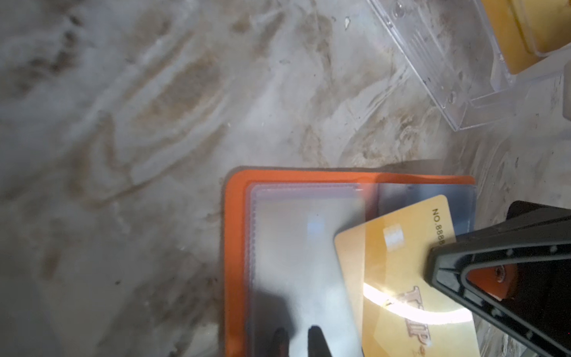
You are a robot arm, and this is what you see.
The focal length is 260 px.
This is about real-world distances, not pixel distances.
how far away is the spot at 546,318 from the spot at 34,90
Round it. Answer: Estimated: 0.20 m.
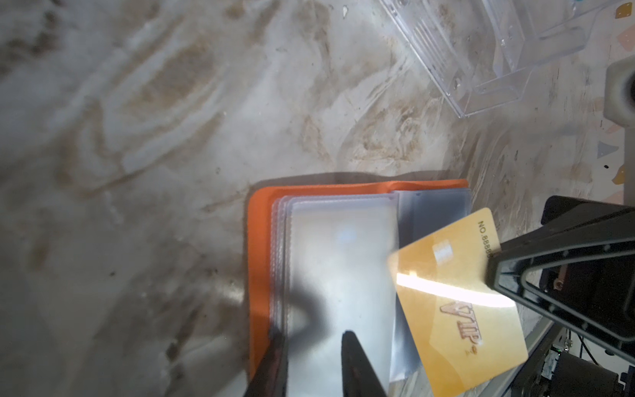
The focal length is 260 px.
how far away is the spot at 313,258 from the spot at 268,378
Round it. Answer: Estimated: 0.04 m.
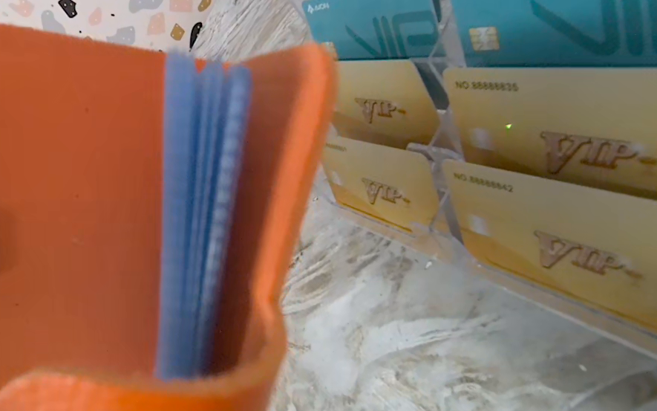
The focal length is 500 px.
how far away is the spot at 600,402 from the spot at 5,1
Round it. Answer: Estimated: 0.73 m.
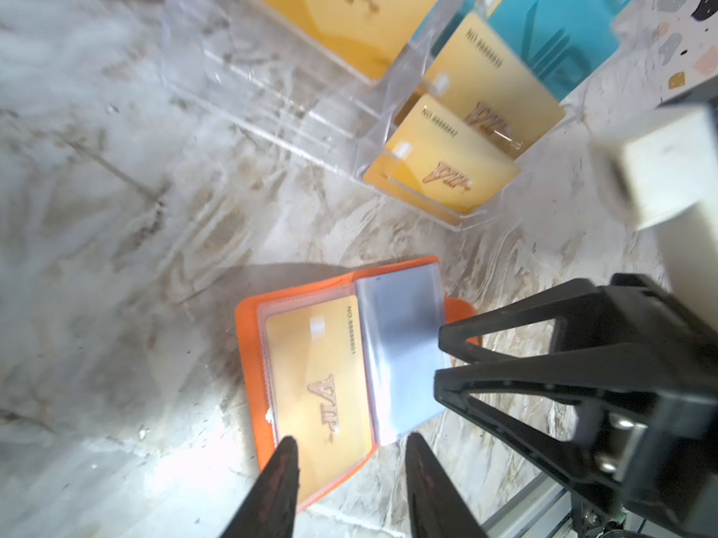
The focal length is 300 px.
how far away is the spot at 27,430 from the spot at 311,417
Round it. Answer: Estimated: 0.11 m.
